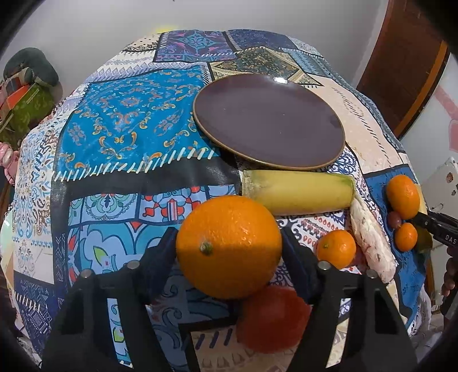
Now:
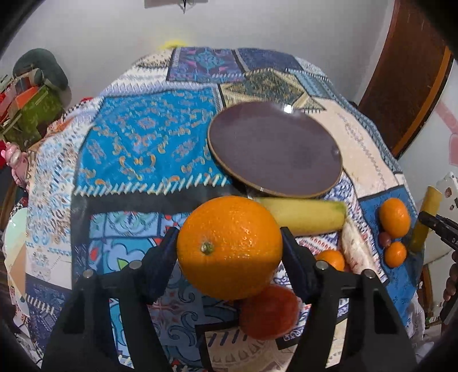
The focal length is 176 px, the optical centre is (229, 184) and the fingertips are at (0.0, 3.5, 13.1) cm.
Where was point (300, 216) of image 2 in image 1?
[300, 192]
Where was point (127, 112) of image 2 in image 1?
[111, 93]
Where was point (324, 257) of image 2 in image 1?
[331, 239]
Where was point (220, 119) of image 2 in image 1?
[208, 91]
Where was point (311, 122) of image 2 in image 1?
[308, 94]
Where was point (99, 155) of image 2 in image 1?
[79, 137]
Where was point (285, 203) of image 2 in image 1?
[283, 176]
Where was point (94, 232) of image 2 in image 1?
[72, 219]
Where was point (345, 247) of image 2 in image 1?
[355, 227]
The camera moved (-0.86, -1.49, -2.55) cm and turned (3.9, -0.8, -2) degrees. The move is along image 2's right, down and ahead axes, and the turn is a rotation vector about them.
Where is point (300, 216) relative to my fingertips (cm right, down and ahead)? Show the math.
In image 1: (300, 192)
Lens distortion: too large to triangulate
Depth ≈ 15.5 cm
Right of the camera ≈ 6.6 cm
Down from the camera ≈ 3.0 cm
Offset = (right, down, depth) − fingertips = (6.6, 3.0, 15.5) − (0.0, 3.5, 13.1) = (6.6, -0.5, 2.4) cm
Between the fingers? no
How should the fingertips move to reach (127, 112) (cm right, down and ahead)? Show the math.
In image 1: (111, 93)
Lens distortion: too large to triangulate
Depth ≈ 24.2 cm
Right of the camera ≈ -17.2 cm
Down from the camera ≈ -12.2 cm
Offset = (right, down, depth) − fingertips = (-17.2, -12.2, 24.2) − (0.0, 3.5, 13.1) = (-17.2, -15.7, 11.1) cm
Between the fingers? no
